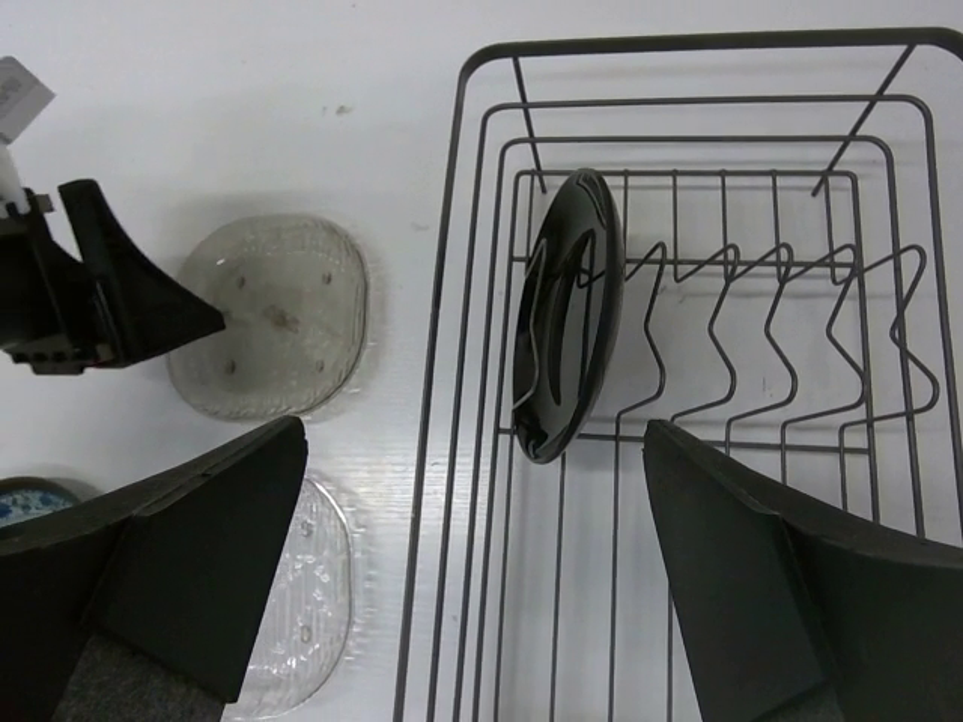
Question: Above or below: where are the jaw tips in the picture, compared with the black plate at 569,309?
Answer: Below.

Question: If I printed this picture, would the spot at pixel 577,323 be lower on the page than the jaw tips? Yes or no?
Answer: No.

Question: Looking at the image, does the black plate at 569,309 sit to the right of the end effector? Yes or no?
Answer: Yes.

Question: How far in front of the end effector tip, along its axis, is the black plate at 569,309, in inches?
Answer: Approximately 4.5 in.

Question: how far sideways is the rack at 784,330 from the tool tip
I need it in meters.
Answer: 0.182 m right.

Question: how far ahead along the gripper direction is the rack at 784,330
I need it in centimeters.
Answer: Approximately 16.4 cm.

